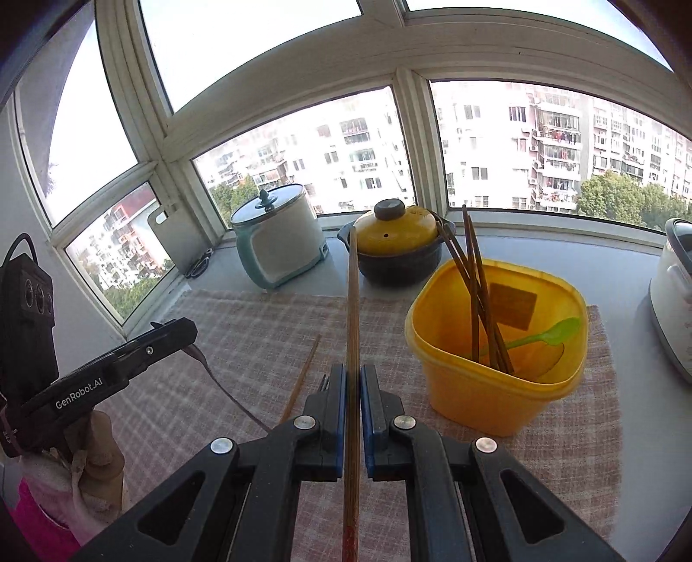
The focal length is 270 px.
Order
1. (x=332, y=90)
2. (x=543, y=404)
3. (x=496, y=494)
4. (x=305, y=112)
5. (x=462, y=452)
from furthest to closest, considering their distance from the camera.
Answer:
1. (x=305, y=112)
2. (x=332, y=90)
3. (x=543, y=404)
4. (x=462, y=452)
5. (x=496, y=494)

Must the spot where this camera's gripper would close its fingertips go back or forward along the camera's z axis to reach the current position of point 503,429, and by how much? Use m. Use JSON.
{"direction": "forward", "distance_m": 0.071}

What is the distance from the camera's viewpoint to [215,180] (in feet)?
2.253

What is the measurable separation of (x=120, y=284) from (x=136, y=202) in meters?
0.255

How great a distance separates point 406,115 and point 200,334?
1.910 feet

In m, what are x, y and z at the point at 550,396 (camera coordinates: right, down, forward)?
(0.124, 0.059, 0.121)

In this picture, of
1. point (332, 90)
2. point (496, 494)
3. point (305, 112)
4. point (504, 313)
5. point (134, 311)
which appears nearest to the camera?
point (496, 494)

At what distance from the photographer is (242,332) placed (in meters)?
0.454

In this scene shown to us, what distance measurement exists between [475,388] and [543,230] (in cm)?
46.3

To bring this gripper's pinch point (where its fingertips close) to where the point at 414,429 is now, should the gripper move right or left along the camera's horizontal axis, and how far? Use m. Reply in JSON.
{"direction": "right", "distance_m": 0.020}

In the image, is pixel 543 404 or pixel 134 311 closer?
pixel 543 404

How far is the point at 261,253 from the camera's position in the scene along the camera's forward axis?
1.508 feet

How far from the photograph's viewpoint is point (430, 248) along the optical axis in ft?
1.215

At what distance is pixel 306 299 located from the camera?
470mm

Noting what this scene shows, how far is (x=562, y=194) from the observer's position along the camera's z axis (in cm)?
39.2

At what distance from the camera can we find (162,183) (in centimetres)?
62.2

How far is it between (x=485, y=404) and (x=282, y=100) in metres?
0.583

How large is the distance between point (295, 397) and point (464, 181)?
50.6cm

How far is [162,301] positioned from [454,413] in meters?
0.803

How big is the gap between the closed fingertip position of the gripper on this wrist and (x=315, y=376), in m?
0.234

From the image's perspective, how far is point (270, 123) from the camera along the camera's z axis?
507 millimetres

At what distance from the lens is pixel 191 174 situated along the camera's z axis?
655mm

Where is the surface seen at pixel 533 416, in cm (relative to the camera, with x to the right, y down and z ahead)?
(15.1, 9.4, 16.4)

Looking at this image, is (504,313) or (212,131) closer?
(504,313)

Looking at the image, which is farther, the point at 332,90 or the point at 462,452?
the point at 332,90

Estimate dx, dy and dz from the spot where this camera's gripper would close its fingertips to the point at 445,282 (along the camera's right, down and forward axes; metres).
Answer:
(0.087, -0.054, 0.101)

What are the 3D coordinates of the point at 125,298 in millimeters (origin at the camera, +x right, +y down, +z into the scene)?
(-678, -9, 597)
